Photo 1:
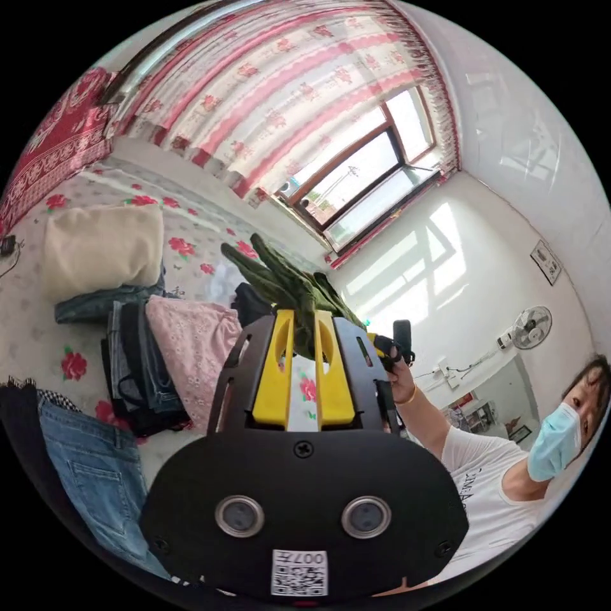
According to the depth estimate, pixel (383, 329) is 182 cm from the camera.
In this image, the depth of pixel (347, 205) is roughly 191 cm.
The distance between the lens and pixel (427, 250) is 167 cm.
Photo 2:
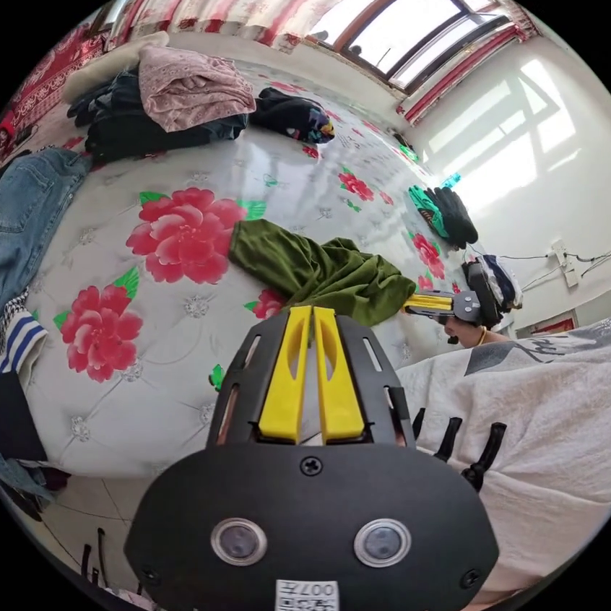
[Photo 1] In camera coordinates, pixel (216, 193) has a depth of 106 cm.
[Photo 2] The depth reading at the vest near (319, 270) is 33 cm.
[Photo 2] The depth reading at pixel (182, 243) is 26 cm.
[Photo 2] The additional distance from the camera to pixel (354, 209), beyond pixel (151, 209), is 25 cm.
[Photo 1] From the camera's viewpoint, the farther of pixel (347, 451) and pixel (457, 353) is pixel (457, 353).
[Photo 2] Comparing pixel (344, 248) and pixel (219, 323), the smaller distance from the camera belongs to pixel (219, 323).
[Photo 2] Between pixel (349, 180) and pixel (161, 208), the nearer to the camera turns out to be pixel (161, 208).
